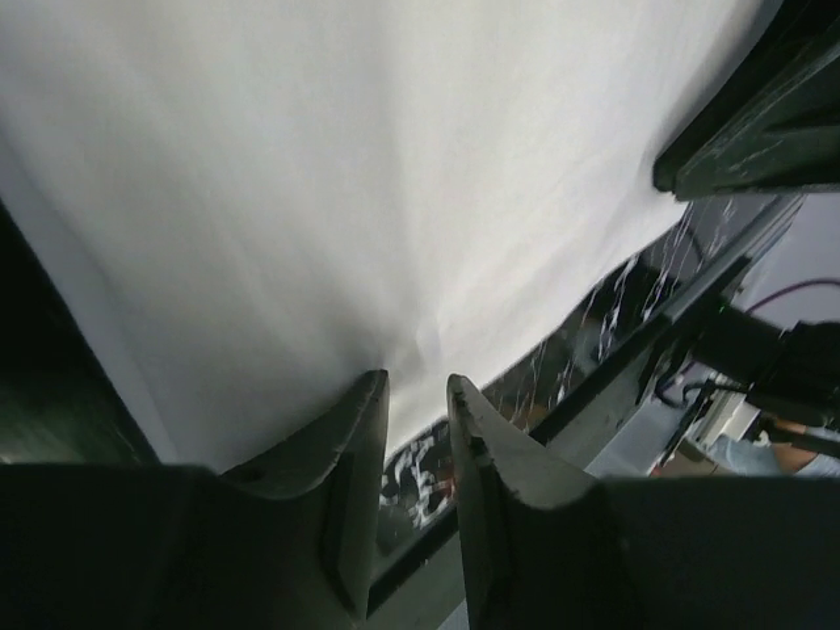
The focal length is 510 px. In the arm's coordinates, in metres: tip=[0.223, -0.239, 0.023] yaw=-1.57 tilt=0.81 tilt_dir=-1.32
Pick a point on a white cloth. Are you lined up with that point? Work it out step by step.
White cloth: pixel (272, 197)
Spot straight below the gripper: (385, 364)
Offset right in the image ≈ -0.028 m
Offset up in the image ≈ 0.064 m
Image right, in the arm's axes = (cos(yaw), sin(yaw)) = (cos(-1.57), sin(-1.57)) = (0.001, -1.000)
Image up, in the arm's axes = (-sin(yaw), cos(yaw)) = (1.000, 0.001)
Move = offset right × image right + offset up × image up = -0.028 × (0.001, -1.000) + 0.064 × (1.000, 0.001) = (0.064, 0.028) m
Target = tip + move = (0.223, -0.239) + (0.064, 0.028) = (0.287, -0.211) m
Distance to move = √(0.064² + 0.028²) = 0.070 m
Lined up (within 0.02 m)? 0.070 ≥ 0.02, so no
